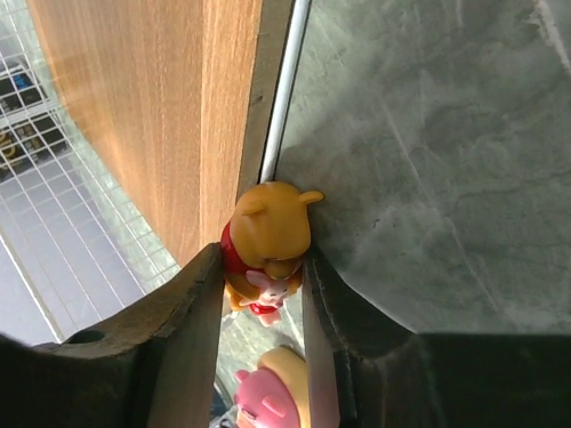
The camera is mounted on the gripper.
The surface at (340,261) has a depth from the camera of 14.1 cm.
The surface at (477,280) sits 9.9 cm from the camera.
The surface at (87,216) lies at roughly 52.5 cm from the camera.
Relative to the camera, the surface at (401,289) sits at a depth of 12.3 cm.
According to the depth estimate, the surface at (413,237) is 10.8 cm from the camera.
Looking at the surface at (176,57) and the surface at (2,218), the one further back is the surface at (2,218).
